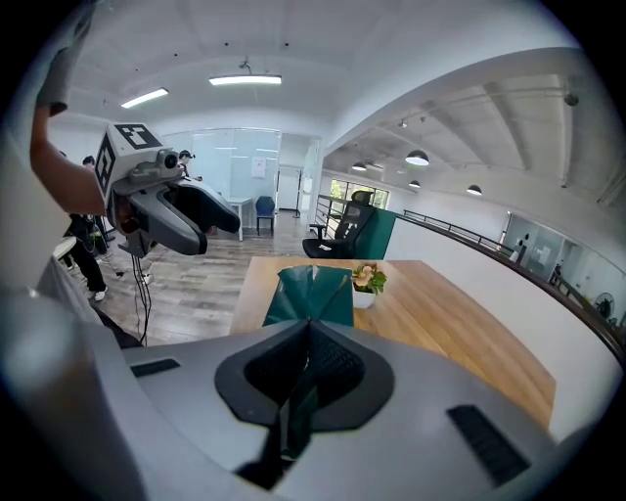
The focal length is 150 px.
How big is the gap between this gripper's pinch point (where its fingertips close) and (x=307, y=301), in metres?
0.017

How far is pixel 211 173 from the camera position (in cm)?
289.2

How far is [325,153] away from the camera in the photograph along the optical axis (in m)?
3.526

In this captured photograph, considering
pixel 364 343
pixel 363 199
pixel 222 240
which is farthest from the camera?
pixel 222 240

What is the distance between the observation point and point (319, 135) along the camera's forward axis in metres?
3.087

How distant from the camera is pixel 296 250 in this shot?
2.704 meters

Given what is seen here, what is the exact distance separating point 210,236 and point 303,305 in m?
3.428

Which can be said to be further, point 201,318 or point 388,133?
point 388,133

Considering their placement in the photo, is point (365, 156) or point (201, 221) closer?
point (201, 221)

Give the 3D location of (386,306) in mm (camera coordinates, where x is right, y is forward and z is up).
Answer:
(245, 444, -197)

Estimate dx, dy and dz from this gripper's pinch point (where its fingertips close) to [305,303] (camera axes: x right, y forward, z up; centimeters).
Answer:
(0.0, 1.5, 0.5)

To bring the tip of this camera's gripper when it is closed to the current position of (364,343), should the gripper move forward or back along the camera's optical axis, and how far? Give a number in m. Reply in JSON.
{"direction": "back", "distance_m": 0.034}

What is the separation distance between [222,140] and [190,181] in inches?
158.44

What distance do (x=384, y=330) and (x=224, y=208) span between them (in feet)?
1.490

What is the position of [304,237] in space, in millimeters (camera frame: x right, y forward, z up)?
(-208, 3458, 253)

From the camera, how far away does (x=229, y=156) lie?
2861 mm

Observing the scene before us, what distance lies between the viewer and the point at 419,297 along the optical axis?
49.6 centimetres

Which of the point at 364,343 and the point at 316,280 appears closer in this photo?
the point at 364,343

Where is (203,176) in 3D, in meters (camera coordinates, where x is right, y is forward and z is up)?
(-2.634, 2.864, 1.719)

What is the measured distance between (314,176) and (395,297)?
144.37 inches

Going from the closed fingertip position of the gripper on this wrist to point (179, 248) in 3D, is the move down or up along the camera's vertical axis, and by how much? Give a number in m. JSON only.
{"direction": "up", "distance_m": 0.053}

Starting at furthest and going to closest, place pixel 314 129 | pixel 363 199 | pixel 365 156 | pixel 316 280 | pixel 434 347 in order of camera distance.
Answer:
pixel 365 156, pixel 314 129, pixel 363 199, pixel 434 347, pixel 316 280

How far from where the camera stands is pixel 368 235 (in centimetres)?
155.5

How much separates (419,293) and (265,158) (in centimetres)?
379.1

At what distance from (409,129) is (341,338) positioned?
5594 mm

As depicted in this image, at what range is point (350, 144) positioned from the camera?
4776 millimetres

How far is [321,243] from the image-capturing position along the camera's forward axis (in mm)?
1848
